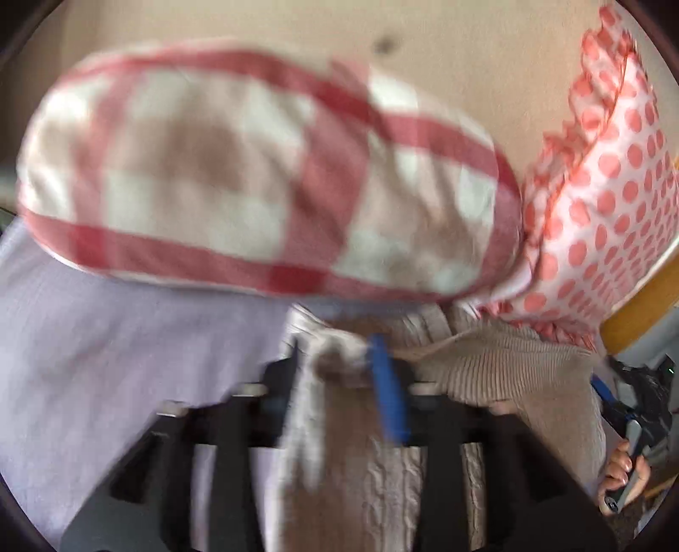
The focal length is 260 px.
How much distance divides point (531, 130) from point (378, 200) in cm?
24.7

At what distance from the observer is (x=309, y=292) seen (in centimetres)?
15.9

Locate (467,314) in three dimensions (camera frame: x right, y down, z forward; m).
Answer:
(0.121, 0.033, 0.220)

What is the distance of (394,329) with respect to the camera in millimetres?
191

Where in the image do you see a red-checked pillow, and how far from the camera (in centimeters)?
(253,169), 10.7 centimeters

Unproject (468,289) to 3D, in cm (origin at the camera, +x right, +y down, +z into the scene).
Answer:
(10.1, 0.9, 18.4)

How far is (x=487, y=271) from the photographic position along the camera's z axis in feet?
0.565

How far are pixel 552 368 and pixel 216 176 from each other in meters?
0.384

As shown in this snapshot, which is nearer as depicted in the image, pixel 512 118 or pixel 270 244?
pixel 270 244

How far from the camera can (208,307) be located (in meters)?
0.150

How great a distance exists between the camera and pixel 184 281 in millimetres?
135

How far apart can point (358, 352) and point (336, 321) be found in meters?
0.066

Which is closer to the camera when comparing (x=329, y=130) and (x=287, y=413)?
(x=287, y=413)

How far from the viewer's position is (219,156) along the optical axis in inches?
3.93

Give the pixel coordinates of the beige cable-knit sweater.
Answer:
[501,364]

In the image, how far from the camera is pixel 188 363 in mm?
125

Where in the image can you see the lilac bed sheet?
(106, 361)

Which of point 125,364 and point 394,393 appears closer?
point 394,393

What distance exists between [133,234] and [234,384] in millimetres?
98

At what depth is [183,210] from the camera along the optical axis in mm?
105
